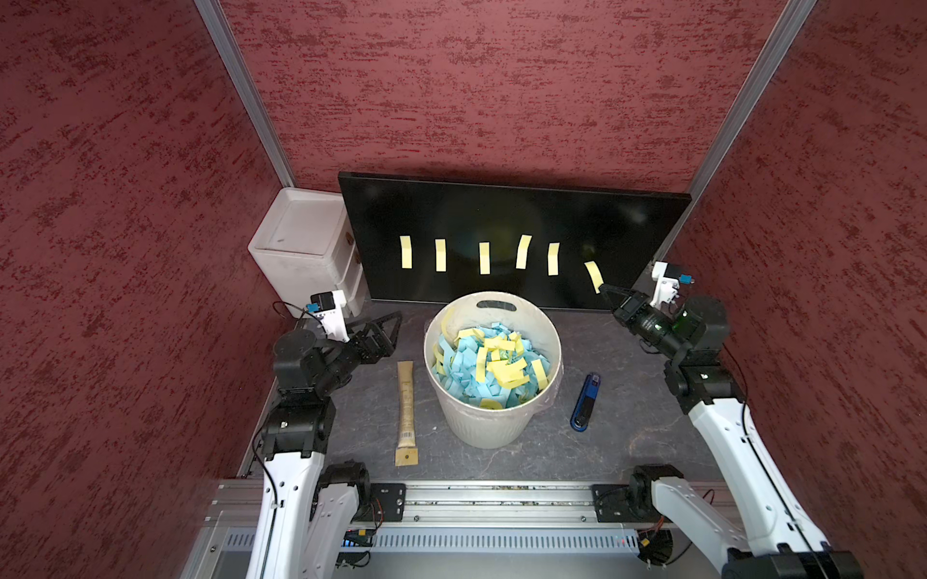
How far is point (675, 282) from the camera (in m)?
0.632
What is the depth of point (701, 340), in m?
0.520
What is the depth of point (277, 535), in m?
0.415
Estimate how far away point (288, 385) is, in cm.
49.4
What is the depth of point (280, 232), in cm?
95.1
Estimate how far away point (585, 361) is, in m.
0.978
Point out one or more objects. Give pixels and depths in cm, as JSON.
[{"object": "beige plastic waste bin", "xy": [479, 427], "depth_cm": 68.7}]
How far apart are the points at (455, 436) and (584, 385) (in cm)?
36.1
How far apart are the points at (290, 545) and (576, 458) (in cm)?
61.6
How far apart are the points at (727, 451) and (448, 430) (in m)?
0.568
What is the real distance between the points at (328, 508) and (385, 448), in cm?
23.9
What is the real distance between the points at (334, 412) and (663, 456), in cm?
74.4
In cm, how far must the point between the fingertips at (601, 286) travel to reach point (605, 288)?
1.0
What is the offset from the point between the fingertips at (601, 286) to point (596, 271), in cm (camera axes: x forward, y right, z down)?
1.4, -0.5, -3.1
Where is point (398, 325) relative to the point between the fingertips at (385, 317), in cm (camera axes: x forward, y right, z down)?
-4.5, 3.5, 1.1
